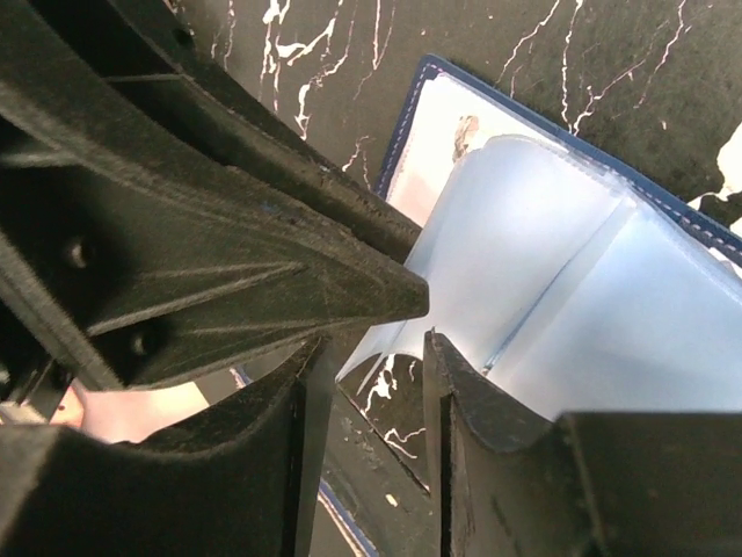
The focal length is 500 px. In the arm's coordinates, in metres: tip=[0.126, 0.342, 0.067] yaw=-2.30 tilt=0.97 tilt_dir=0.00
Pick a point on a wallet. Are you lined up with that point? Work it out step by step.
Wallet: at (615, 308)
Where the gripper would land if it went straight down: (480, 309)
Gap right in the picture ≈ 0.056 m
Gap up in the picture ≈ 0.014 m
Picture right, in the arm's axes = (cos(yaw), sin(yaw)) = (cos(-2.30), sin(-2.30)) = (-0.666, -0.746)
Picture up, in the arm's axes = (-sin(yaw), cos(yaw)) = (0.746, -0.666)
Move = gap right · picture right + gap up · picture up = 0.056 · (-0.666, -0.746) + 0.014 · (0.746, -0.666) = (-0.027, -0.051) m
New position = tip + move = (0.126, 0.342) + (-0.027, -0.051) = (0.099, 0.291) m
Length of the move = √((-0.027)² + (-0.051)²) = 0.058 m
Lined up (within 0.02 m)? 0.058 ≥ 0.02, so no
